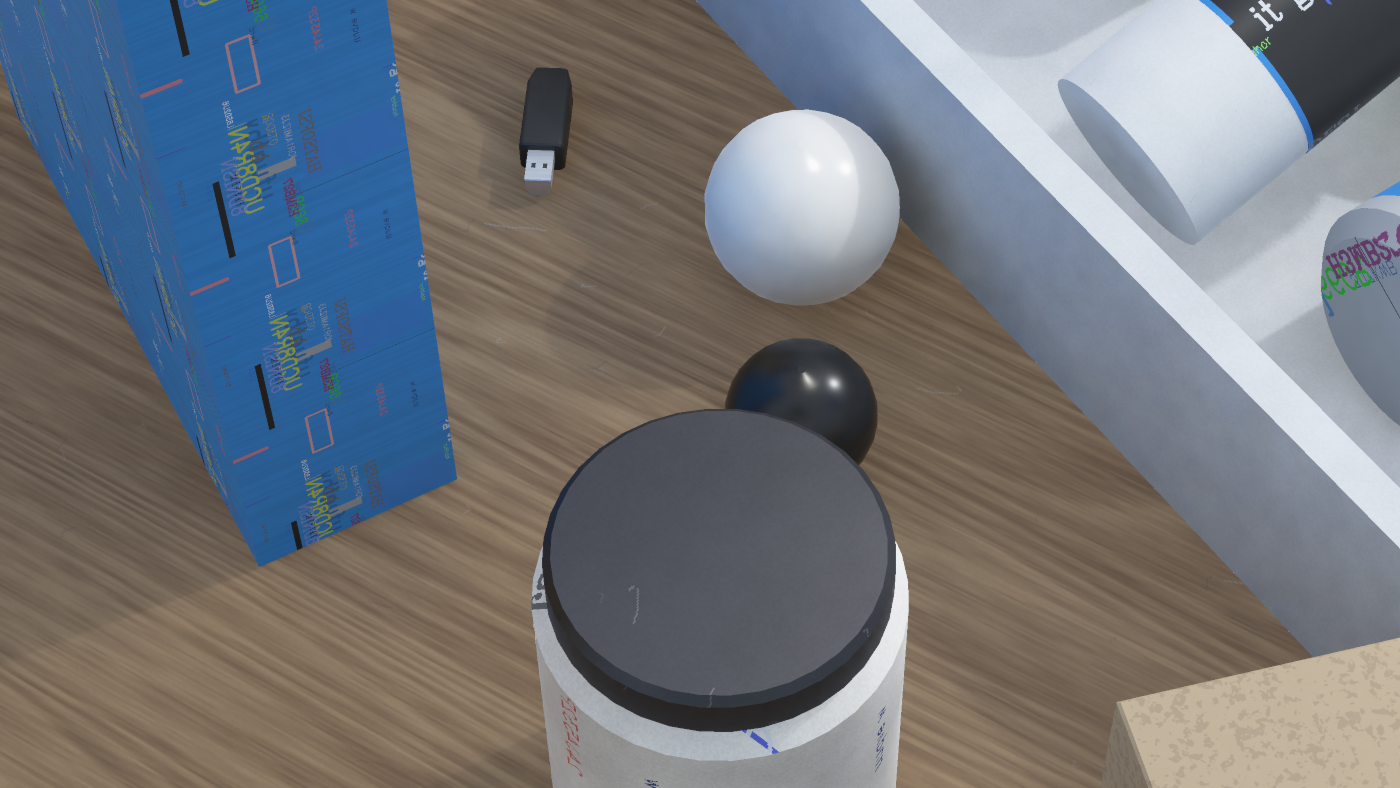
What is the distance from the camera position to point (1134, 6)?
0.962 m

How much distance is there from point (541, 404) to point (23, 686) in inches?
6.54

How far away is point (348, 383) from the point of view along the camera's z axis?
0.806 m

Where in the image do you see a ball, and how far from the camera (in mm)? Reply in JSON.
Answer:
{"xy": [802, 207], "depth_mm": 856}

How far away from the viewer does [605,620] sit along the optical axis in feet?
2.268

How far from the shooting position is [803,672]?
682mm

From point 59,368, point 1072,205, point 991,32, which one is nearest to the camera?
point 1072,205

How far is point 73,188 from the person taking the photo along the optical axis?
0.886 metres

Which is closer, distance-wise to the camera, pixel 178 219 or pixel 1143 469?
pixel 178 219

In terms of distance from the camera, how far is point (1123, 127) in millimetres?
827

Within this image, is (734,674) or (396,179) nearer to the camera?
(734,674)

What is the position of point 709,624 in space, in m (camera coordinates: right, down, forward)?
(0.002, 0.052, 0.690)

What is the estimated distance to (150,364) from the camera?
891mm

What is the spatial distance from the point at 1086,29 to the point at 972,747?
25.8 cm

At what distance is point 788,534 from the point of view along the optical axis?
704mm

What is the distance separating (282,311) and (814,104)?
0.224m

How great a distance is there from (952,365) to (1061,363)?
3.3 cm

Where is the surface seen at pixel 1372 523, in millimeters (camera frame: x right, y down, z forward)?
(168, 32, 764)

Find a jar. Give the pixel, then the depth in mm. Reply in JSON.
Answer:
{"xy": [721, 612], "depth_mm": 692}
